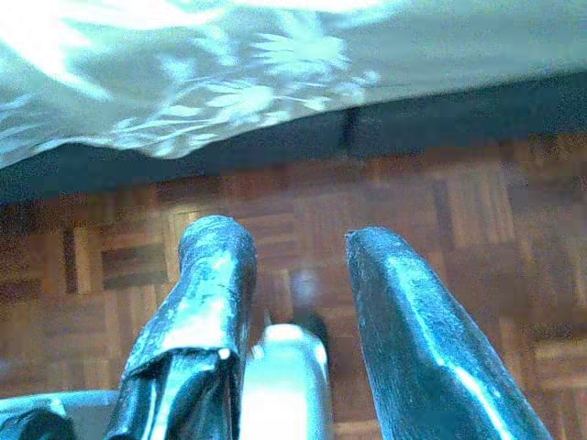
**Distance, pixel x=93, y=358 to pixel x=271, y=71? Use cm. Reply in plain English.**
About 65.1 cm apart.

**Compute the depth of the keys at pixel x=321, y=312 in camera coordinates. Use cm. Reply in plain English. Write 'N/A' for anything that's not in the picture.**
N/A

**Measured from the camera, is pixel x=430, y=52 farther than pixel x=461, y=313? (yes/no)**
yes

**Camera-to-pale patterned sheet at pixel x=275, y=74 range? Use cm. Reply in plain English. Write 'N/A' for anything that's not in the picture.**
The pale patterned sheet at pixel x=275, y=74 sits about 38.6 cm away.

